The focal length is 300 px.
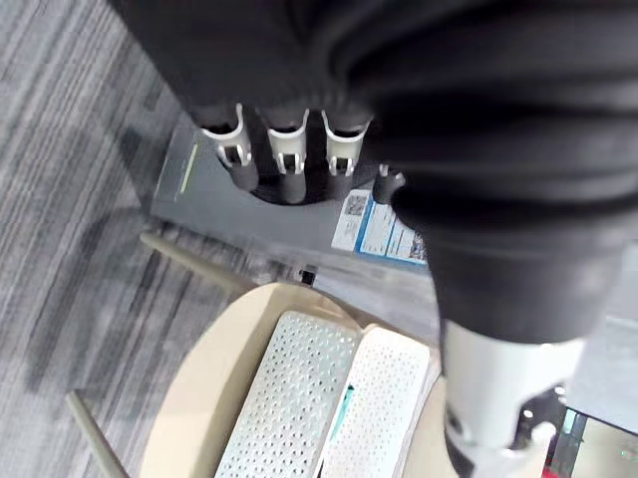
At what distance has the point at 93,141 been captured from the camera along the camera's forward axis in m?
0.56

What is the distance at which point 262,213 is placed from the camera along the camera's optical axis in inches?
16.13

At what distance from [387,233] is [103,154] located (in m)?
0.59

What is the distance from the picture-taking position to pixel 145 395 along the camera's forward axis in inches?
28.11

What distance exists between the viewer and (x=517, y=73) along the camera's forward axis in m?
0.04

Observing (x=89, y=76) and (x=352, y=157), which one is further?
(x=89, y=76)

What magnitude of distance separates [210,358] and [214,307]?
480mm

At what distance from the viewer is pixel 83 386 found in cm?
61.7

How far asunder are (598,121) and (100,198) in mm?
732

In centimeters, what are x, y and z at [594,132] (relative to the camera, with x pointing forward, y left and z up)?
(3.9, -3.4, 1.5)

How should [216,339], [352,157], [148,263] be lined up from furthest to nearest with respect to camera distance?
[148,263], [216,339], [352,157]

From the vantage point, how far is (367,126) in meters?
0.13

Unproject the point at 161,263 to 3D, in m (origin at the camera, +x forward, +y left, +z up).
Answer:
(0.693, 0.383, -0.040)

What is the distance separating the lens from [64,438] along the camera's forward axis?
0.60 metres

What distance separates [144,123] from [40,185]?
0.21 m

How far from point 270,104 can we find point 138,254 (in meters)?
0.70

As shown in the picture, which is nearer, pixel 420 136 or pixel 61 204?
pixel 420 136

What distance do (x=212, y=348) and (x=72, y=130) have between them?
1.609ft

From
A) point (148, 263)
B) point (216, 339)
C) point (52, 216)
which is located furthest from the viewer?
point (148, 263)

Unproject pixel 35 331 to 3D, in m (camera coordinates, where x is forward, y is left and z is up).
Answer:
(0.545, 0.536, -0.156)

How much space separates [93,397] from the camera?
2.079 ft

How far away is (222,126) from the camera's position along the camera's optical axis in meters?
0.13
